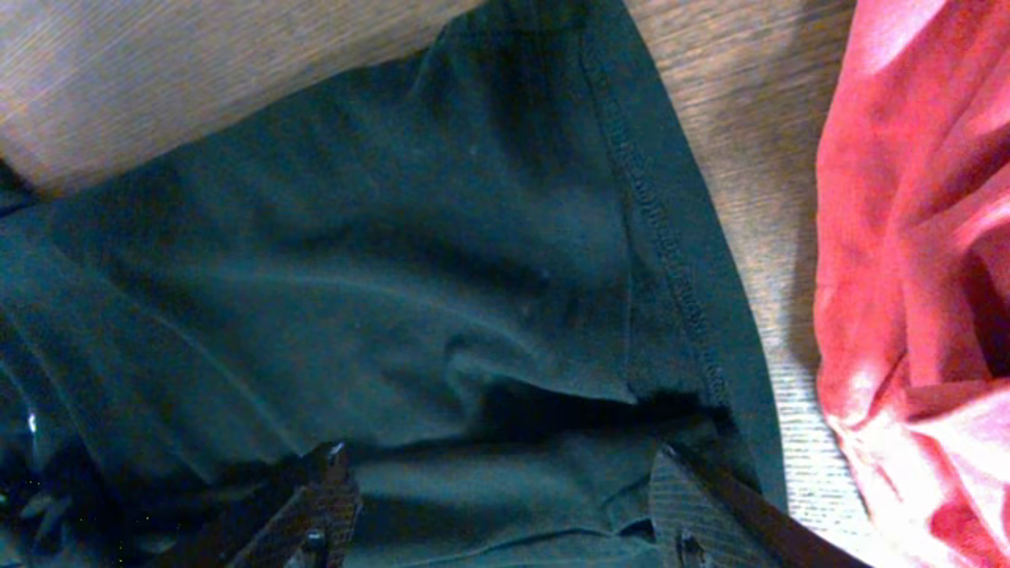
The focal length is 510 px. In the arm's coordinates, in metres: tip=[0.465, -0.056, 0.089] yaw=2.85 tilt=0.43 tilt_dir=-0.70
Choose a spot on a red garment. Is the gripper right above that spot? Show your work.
Red garment: pixel (912, 160)
Where the gripper would land: (604, 319)
Gap right in the image: about 0.071 m
Gap up in the image: about 0.056 m
Image right, in the arm's axes = (cos(yaw), sin(yaw)) = (cos(2.85), sin(2.85)) = (-0.958, 0.287)
Image up, in the arm's axes = (-sin(yaw), cos(yaw)) = (-0.287, -0.958)
Move = gap right * image right + gap up * image up = 0.071 * (-0.958, 0.287) + 0.056 * (-0.287, -0.958) = (-0.084, -0.033) m
New position = tip + move = (0.465, -0.056) + (-0.084, -0.033) = (0.381, -0.089) m
Distance to move = sqrt((-0.084)^2 + (-0.033)^2) = 0.090 m
Lined up (within 0.02 m)? 0.090 >= 0.02, so no
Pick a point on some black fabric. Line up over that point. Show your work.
Black fabric: pixel (412, 273)
Where the gripper would land: (604, 319)
Gap right in the image: about -0.073 m
Gap up in the image: about 0.010 m
Image right, in the arm's axes = (cos(yaw), sin(yaw)) = (cos(2.85), sin(2.85)) = (-0.958, 0.287)
Image up, in the arm's axes = (-sin(yaw), cos(yaw)) = (-0.287, -0.958)
Move = gap right * image right + gap up * image up = -0.073 * (-0.958, 0.287) + 0.010 * (-0.287, -0.958) = (0.067, -0.031) m
New position = tip + move = (0.465, -0.056) + (0.067, -0.031) = (0.532, -0.087) m
Distance to move = sqrt(0.067^2 + (-0.031)^2) = 0.074 m
Lined up to begin with (within 0.02 m)? 0.074 >= 0.02, so no
